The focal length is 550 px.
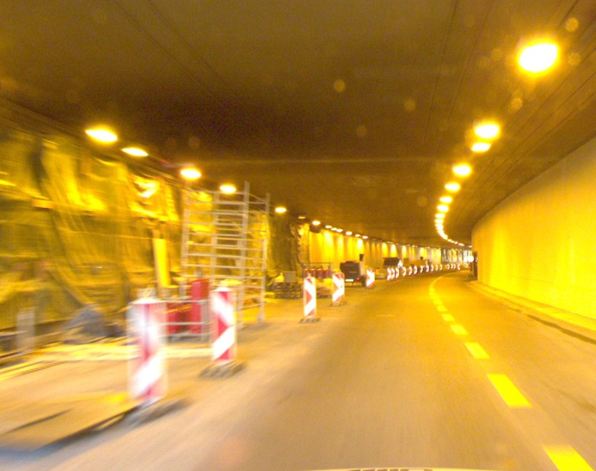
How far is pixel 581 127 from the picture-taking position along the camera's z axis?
11274mm

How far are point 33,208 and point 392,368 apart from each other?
7725 millimetres

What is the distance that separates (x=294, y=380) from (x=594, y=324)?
25.4ft

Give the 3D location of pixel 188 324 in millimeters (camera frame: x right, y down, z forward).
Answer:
(-2269, 1946, 12421)

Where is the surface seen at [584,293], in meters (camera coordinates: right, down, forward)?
(7.42, 1.47, 13.05)

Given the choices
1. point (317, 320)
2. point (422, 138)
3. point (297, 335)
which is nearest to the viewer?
point (297, 335)

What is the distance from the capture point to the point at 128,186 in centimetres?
1517

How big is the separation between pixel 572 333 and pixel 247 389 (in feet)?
24.6

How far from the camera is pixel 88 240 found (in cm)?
1337

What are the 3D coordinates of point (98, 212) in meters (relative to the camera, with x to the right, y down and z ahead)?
(-4.47, -0.51, 13.65)

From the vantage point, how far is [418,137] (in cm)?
1267

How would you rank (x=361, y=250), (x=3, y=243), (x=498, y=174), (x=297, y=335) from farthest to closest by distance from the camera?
(x=361, y=250) → (x=498, y=174) → (x=297, y=335) → (x=3, y=243)

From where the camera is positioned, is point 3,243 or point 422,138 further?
point 422,138

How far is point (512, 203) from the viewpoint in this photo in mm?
22301

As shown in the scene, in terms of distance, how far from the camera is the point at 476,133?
1133 centimetres

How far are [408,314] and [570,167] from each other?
6076 millimetres

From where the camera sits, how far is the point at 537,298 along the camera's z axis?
1790 centimetres

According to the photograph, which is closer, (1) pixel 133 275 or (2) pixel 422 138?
(2) pixel 422 138

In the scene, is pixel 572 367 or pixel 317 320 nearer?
pixel 572 367

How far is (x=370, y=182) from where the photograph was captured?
20.0m

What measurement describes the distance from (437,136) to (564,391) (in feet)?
25.6

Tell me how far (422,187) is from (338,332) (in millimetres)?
10672

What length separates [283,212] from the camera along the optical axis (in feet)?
102
